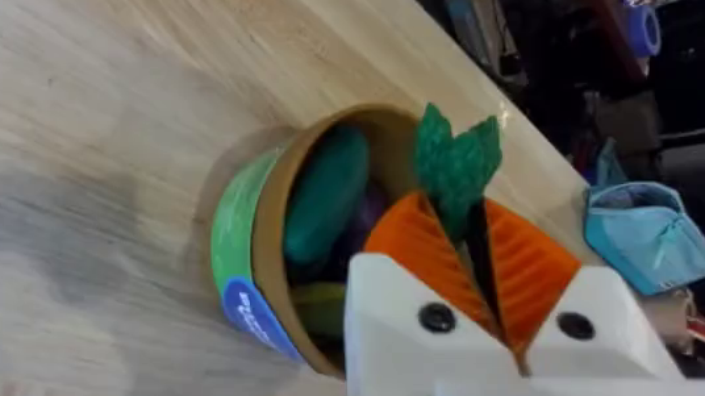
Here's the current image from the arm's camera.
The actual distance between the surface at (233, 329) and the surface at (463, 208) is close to 14 cm.
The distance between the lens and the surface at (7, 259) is 19 cm.
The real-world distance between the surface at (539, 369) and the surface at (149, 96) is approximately 22 cm.
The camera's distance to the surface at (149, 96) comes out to 24 cm.
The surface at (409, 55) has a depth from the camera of 38 cm.
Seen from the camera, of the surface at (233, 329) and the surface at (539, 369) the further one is the surface at (233, 329).
